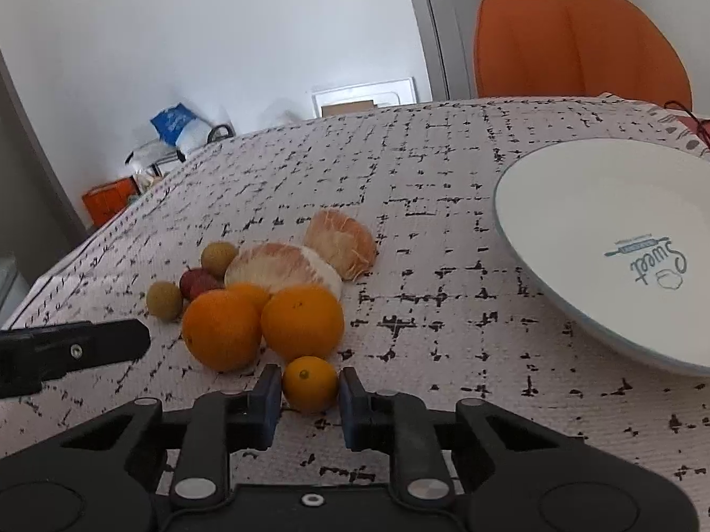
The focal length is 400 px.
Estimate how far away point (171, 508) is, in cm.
5.2
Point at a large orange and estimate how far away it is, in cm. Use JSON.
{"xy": [220, 326], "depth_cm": 18.7}
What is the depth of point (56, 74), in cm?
189.9
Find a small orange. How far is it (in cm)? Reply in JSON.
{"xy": [308, 378], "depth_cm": 14.0}
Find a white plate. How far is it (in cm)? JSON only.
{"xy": [618, 227], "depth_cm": 19.0}
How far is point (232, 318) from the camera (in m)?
0.189
